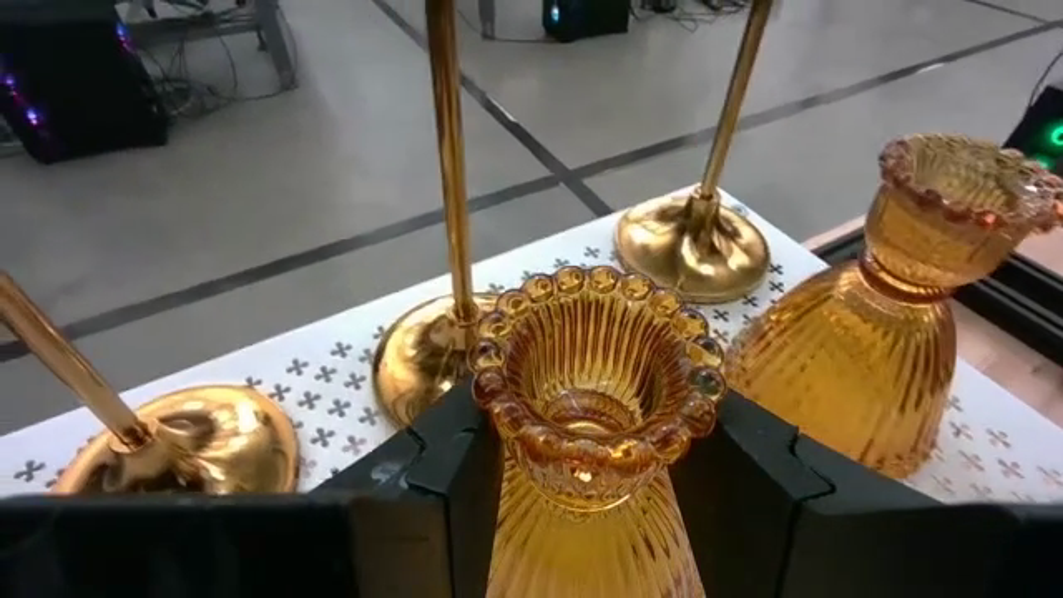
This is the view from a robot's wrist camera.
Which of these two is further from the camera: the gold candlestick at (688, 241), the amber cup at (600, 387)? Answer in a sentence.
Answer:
Out of the gold candlestick at (688, 241) and the amber cup at (600, 387), the one further from the camera is the gold candlestick.
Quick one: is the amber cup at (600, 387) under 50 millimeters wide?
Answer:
Yes.
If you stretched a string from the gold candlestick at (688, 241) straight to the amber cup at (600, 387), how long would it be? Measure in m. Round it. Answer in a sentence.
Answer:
The estimated distance from the amber cup at (600, 387) to the gold candlestick at (688, 241) is 0.14 meters.
